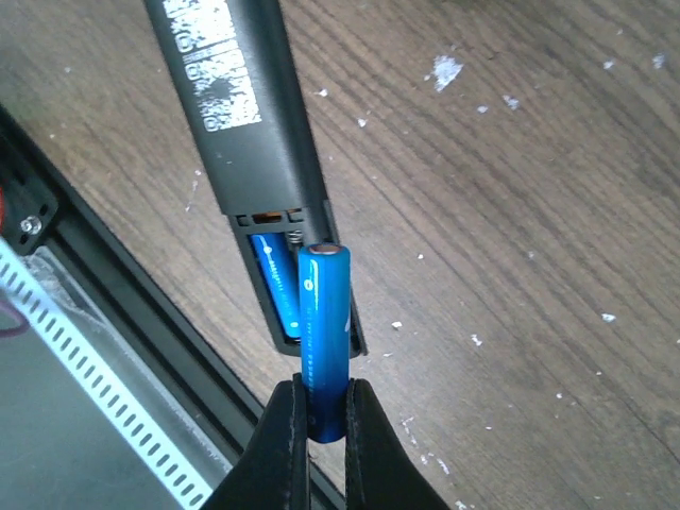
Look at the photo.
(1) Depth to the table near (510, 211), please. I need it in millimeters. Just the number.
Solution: 253
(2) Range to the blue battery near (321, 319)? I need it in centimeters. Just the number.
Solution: 8
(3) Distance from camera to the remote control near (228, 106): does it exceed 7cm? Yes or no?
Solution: yes
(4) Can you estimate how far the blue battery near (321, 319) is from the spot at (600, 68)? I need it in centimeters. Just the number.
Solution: 24
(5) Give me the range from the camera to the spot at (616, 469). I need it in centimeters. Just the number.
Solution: 26
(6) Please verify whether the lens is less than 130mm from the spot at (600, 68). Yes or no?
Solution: no
